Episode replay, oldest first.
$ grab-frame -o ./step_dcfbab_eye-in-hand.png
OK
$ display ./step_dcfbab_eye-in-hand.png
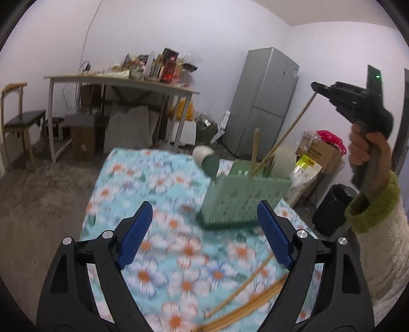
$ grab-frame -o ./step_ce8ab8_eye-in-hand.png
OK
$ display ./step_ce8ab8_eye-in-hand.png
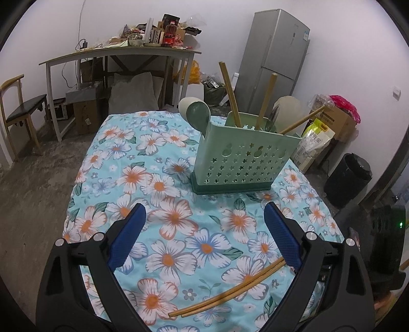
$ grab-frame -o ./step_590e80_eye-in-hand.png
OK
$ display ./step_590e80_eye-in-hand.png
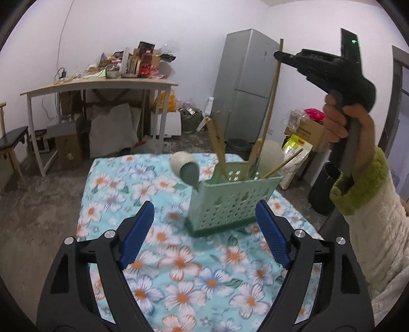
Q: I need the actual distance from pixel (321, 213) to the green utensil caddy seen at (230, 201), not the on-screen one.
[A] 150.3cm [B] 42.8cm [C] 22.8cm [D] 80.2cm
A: A
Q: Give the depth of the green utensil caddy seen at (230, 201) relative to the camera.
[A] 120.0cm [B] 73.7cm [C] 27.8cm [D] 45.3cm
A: C
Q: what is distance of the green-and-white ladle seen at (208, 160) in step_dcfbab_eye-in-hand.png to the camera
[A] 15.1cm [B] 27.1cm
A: B
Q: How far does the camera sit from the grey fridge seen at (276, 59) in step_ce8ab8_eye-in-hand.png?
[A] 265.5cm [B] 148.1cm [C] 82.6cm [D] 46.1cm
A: B
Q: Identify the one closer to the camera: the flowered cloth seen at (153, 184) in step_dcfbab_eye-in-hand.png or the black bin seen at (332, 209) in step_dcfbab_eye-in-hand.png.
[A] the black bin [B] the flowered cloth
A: B
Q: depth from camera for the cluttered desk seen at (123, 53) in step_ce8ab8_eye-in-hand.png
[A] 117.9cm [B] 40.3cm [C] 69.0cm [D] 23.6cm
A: C
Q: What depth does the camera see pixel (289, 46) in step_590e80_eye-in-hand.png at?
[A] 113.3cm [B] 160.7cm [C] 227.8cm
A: B
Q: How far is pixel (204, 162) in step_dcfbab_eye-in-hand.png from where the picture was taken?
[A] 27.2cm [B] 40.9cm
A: A
